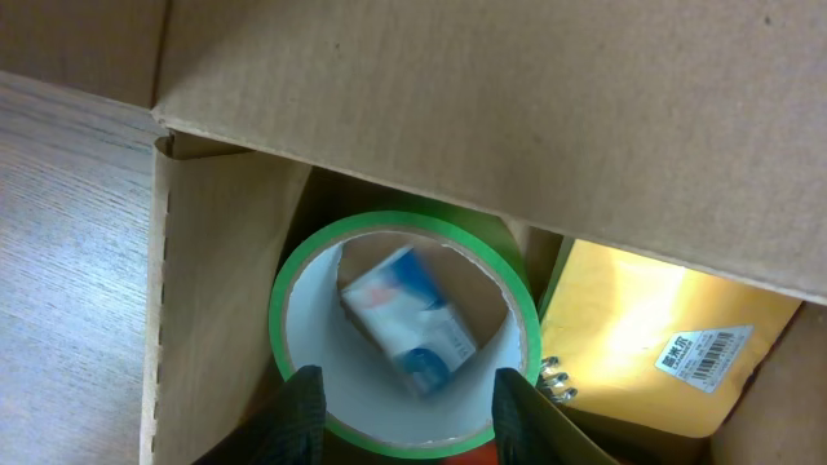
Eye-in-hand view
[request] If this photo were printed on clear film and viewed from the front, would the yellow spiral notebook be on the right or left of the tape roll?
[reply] Right
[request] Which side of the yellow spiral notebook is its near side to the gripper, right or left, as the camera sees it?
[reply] Left
